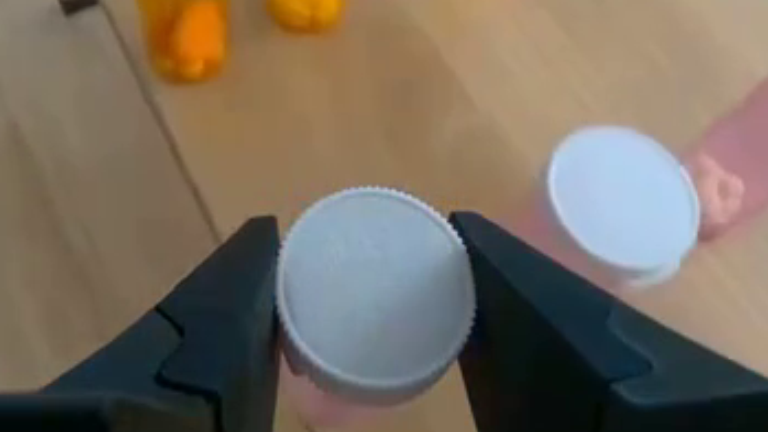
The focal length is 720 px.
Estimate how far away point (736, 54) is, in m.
0.216
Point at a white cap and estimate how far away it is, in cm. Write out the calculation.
Location: (372, 261)
Endpoints: (376, 188), (376, 404)
Size in the image = 404 - 188 = 216 px
True size ≈ 2.7 cm
Depth = focal length · true size / size in the image = 720 · 2.7 / 216 = 9.0 cm
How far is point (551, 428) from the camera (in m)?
0.070
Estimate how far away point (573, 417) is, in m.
0.065
